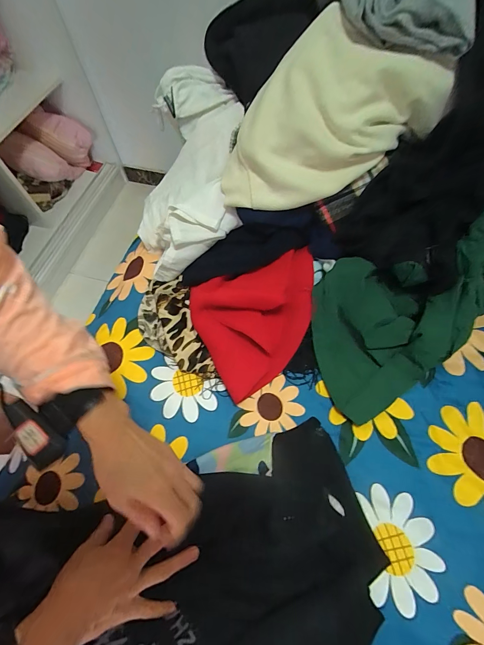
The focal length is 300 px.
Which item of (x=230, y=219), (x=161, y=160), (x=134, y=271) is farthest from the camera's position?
(x=161, y=160)

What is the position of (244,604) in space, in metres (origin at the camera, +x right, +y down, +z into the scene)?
(0.003, 0.334, 0.360)

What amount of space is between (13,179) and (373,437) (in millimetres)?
1422

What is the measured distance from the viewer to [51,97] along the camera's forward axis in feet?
4.18

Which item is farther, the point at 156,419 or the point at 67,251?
the point at 67,251

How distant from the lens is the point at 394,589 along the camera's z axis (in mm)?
382

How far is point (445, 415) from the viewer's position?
0.47 meters

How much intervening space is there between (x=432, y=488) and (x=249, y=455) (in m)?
0.26

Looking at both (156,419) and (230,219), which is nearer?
(156,419)

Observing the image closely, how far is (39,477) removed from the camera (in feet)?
1.52

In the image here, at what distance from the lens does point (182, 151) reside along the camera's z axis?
571mm

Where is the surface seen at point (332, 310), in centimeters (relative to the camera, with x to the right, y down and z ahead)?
(15.1, -2.1, 50.7)

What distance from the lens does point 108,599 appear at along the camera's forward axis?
12.73 inches

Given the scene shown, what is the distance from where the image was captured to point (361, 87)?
0.41 metres

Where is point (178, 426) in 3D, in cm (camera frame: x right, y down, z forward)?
(-10.0, 16.5, 48.1)

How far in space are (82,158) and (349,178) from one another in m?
1.42

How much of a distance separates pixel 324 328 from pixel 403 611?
377 mm

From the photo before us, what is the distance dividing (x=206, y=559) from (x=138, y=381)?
0.27 meters

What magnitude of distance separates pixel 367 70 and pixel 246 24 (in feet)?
0.83

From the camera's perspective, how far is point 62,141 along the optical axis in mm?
1352

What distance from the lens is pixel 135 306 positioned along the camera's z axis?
1.923 ft

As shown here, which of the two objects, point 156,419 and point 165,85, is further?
point 165,85

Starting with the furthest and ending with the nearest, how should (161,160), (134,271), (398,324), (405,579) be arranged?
(161,160) → (134,271) → (398,324) → (405,579)
